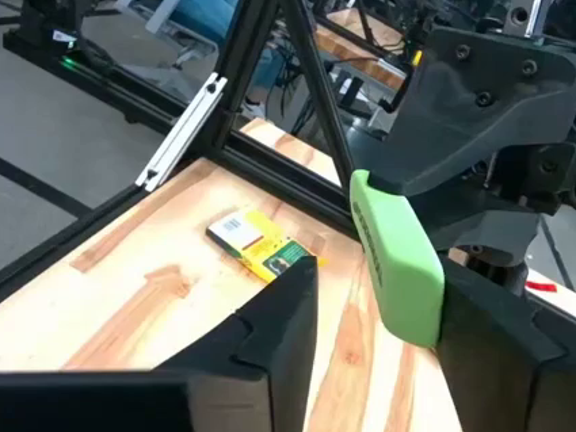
Prompt: Give me the depth of pixel (105, 394). Give it in mm.
Response: 38

Prompt: Say the depth of pixel (514, 122). Give it in mm.
Response: 135

Prompt: camera to pixel (12, 20) longer than camera to pixel (313, 304)? True or false?
Response: true

Prompt: Please tell me the depth of pixel (126, 83) as seen from the camera. Give it in mm.
Response: 604

Prompt: farther from camera: pixel (18, 337) or pixel (355, 67)?
Response: pixel (355, 67)

Prompt: How far does pixel (514, 122) sit from pixel (12, 20) (mm)?
Response: 2907

Prompt: What is the direct line distance between pixel (313, 304) and pixel (18, 337) (mm)?
Response: 286

